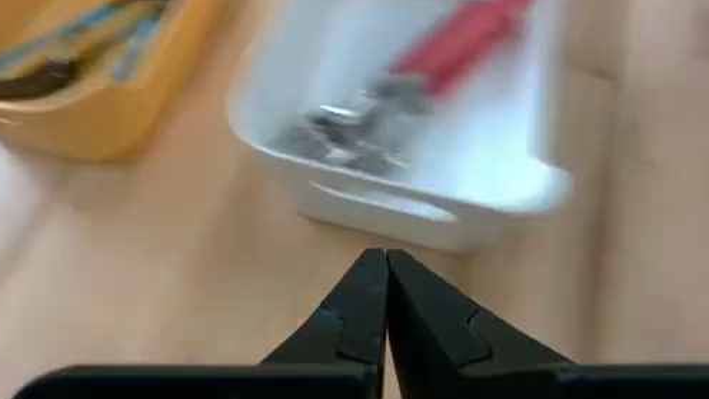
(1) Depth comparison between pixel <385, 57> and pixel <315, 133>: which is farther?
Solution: Pixel <385, 57> is the farther one.
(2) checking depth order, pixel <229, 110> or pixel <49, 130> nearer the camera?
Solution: Pixel <49, 130> is in front.
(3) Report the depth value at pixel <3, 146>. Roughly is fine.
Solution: Depth: 28 cm.
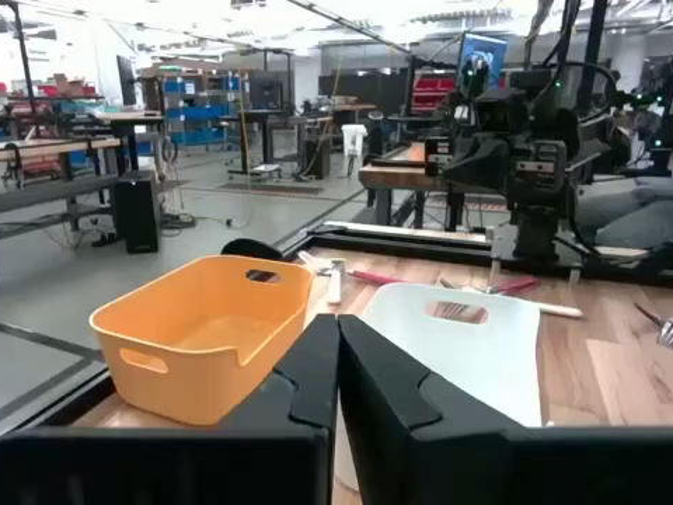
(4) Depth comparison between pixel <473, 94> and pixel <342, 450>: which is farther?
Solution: Pixel <473, 94> is the farther one.
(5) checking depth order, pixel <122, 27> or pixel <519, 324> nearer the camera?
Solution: Pixel <519, 324> is in front.
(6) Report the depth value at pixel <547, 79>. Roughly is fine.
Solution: Depth: 59 cm.
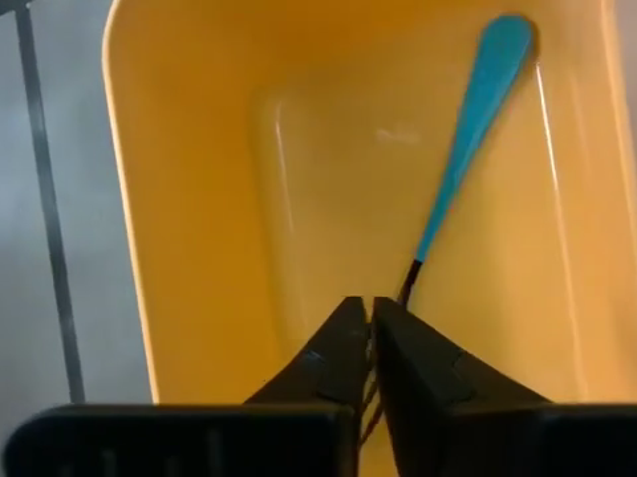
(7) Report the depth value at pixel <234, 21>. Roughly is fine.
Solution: Depth: 14 cm.
